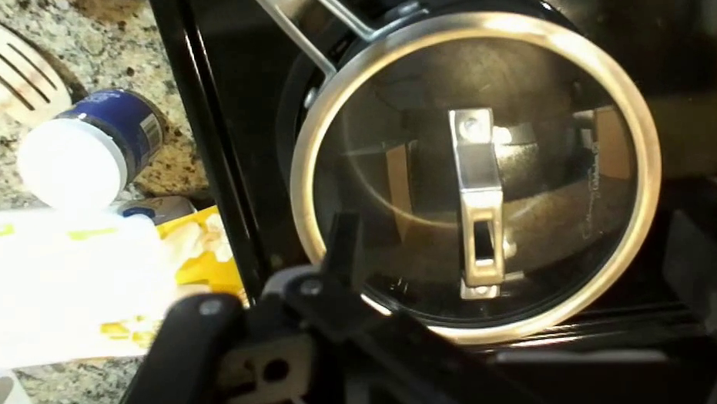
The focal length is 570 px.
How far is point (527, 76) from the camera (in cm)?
35.9
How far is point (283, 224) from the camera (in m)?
0.423
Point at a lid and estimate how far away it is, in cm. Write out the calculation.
Position in the image: (68, 160)
Edge pixels: (18, 164), (125, 164)
Size in pixels = 125 - 18 = 107 px
Real size ~ 6.9 cm
Depth = focal length * real size / size in pixels = 570 * 6.9 / 107 = 36.8 cm
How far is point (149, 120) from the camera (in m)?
0.424
